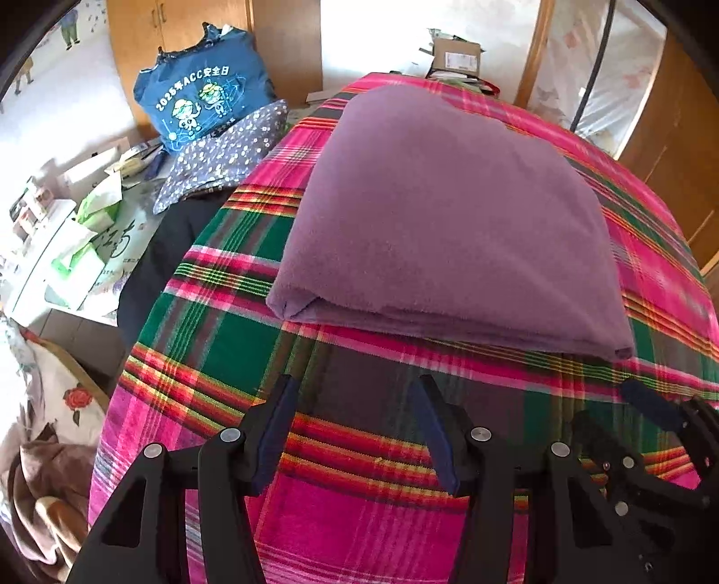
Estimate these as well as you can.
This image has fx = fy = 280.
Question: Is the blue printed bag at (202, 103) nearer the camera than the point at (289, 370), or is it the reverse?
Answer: The point at (289, 370) is closer.

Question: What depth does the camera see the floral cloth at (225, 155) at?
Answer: Looks like 31.8 cm.

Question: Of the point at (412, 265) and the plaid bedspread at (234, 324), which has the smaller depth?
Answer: The point at (412, 265), I think.

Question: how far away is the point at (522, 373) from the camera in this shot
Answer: Depth: 13.3 cm.

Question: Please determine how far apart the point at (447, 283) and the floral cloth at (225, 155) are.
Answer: About 36.4 cm apart.

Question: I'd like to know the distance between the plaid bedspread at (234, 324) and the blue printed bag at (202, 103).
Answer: Looks like 56.7 cm.

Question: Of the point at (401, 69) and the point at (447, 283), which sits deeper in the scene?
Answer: The point at (401, 69) lies farther out.

